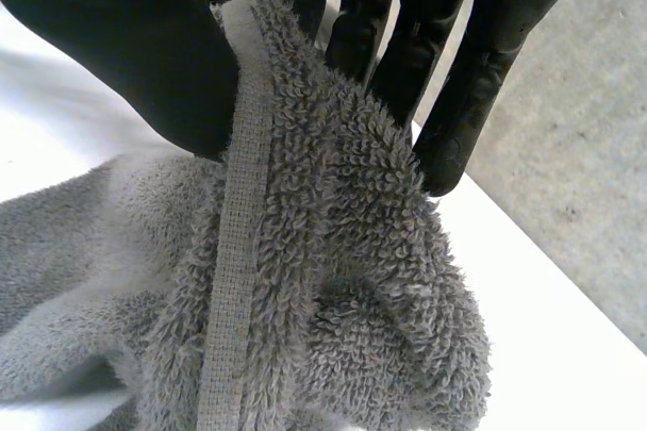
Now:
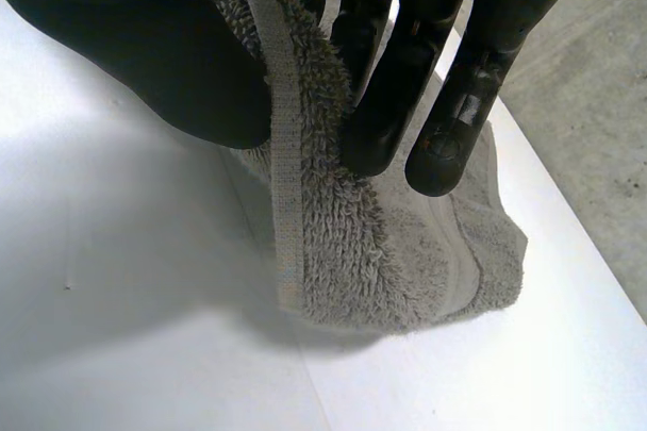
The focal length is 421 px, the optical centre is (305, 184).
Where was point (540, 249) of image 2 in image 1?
[503, 283]
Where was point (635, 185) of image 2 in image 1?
[572, 212]
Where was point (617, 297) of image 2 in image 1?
[584, 307]
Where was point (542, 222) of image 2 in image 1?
[503, 259]
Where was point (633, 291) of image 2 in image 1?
[597, 298]
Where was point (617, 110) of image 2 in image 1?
[542, 155]
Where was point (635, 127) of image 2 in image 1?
[559, 166]
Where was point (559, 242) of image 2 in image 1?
[521, 272]
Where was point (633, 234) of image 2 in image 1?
[583, 251]
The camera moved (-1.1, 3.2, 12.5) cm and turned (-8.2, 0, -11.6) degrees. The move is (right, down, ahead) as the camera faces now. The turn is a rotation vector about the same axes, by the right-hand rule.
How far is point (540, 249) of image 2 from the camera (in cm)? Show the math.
In image 1: (503, 283)
Lens distortion: small
With the camera's turn undone = (503, 283) rotated by (8.2, 0, 11.6) degrees = (480, 258)
Parallax in x = 480 - 540 = -60 px
Pixels from centre = 480 - 305 = 175 px
Depth = (focal length * move right - pixels from centre * move ahead) / parallax = (421 * (-1.1) - 175 * 12.5) / (-60) = (-463.1 - 2187.5) / (-60) = -2650.6 / (-60) = 44.2 cm
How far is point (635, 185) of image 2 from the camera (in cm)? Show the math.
In image 1: (572, 212)
Lens distortion: small
With the camera's turn undone = (572, 212) rotated by (8.2, 0, 11.6) degrees = (565, 205)
Parallax in x = 565 - 635 = -70 px
Pixels from centre = 565 - 305 = 260 px
Depth = (focal length * move right - pixels from centre * move ahead) / parallax = (421 * (-1.1) - 260 * 12.5) / (-70) = (-463.1 - 3250) / (-70) = -3713.1 / (-70) = 53.0 cm
